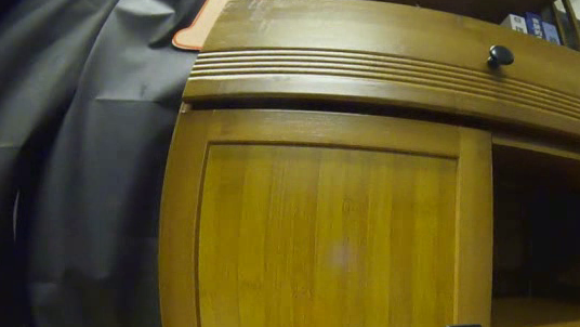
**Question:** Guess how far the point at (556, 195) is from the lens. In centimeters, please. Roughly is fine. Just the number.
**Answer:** 44

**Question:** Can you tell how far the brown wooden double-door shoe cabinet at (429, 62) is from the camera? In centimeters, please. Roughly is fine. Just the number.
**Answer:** 29

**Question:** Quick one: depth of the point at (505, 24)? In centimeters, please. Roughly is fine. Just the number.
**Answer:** 55

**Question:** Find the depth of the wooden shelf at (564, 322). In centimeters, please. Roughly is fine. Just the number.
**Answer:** 24

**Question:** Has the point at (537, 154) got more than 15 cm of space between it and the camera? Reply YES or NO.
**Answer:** YES

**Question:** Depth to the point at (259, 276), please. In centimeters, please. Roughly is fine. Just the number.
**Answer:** 24

